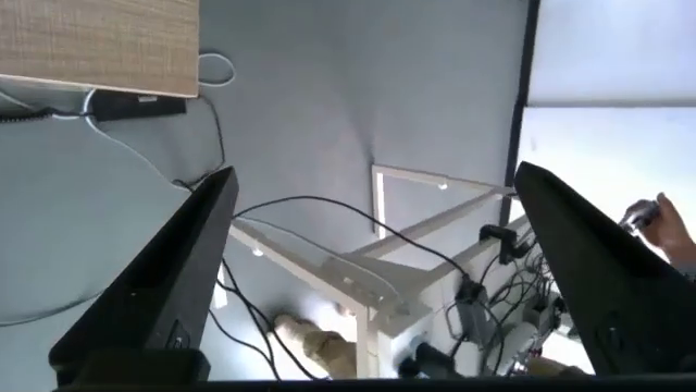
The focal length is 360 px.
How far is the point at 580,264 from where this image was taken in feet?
0.292

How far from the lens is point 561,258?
0.097 meters

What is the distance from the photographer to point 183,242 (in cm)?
8.9

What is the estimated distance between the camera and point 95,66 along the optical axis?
250mm

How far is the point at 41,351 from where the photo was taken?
0.900 meters

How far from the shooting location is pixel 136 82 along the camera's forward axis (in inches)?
10.55

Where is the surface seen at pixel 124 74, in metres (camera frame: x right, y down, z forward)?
(-0.166, -0.088, 0.262)

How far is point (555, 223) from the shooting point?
10.0 centimetres

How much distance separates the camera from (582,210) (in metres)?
0.094

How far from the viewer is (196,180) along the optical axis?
1.058 metres

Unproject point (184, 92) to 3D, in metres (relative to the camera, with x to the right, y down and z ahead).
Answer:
(-0.135, -0.084, 0.294)
